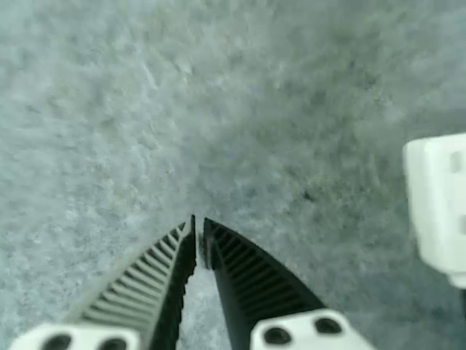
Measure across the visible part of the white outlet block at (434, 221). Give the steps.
Actual size: about 4.7 cm
Endpoints: (434, 138), (434, 267)
Size in pixels = 267 - 138 = 129 px
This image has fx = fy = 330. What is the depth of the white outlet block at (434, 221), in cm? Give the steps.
Depth = focal length * actual size / size in pixels = 330 * 4.7 / 129 = 12.0 cm
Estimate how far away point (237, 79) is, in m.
0.133
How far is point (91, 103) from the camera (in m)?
0.138
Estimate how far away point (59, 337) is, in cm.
7.0
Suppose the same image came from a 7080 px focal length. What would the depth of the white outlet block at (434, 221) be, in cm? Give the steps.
Depth = focal length * actual size / size in pixels = 7080 * 4.7 / 129 = 258.0 cm
